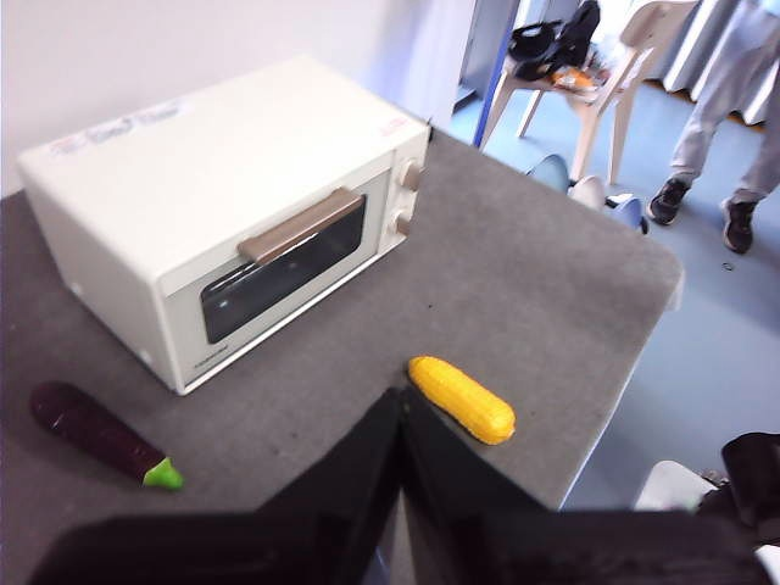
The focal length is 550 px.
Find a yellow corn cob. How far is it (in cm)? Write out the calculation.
Location: (461, 400)
Endpoints: (415, 357), (510, 437)
Size in the image = √((510 − 415)² + (437 − 357)²) = 124 px
Actual size ≈ 13.3 cm
Depth = focal length × actual size / size in the image = 550 × 13.3 / 124 = 59.0 cm
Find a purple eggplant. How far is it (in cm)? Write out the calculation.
Location: (104, 434)
Endpoints: (32, 391), (182, 479)
Size in the image = √((182 − 32)² + (479 − 391)²) = 174 px
Actual size ≈ 16.8 cm
Depth = focal length × actual size / size in the image = 550 × 16.8 / 174 = 53.1 cm
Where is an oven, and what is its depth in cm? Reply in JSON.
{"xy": [184, 182], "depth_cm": 49.5}
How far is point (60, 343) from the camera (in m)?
0.60
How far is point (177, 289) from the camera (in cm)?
45.2
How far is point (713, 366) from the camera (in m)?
1.78
